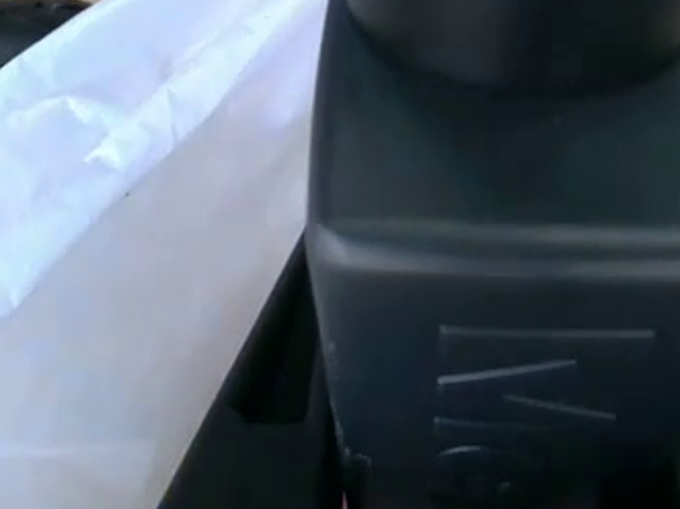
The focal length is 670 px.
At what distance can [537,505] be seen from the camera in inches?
3.09

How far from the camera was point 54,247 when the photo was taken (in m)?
0.081

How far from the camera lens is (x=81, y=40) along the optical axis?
0.352ft

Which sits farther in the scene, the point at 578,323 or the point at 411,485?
the point at 411,485

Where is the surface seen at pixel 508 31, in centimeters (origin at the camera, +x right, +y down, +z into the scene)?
(1.4, -1.8, 5.3)

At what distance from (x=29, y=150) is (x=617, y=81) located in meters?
0.074

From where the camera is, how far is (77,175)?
88 millimetres

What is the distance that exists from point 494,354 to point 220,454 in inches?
1.39

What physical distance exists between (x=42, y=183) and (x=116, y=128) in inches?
0.46

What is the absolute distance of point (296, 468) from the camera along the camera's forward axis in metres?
0.074

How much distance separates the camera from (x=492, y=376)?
0.194ft

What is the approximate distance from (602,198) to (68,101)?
0.253ft

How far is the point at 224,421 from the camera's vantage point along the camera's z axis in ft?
0.261

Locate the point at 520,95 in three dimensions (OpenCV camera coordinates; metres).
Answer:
(0.016, -0.014, 0.056)

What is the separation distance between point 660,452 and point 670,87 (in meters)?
0.038

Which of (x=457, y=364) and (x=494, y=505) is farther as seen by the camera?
(x=494, y=505)

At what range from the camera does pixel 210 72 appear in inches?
3.73

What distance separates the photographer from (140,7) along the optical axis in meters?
0.109

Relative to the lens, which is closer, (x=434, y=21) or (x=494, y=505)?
(x=434, y=21)

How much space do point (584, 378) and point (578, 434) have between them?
10 millimetres

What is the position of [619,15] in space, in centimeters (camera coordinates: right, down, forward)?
(2.2, -1.9, 5.1)
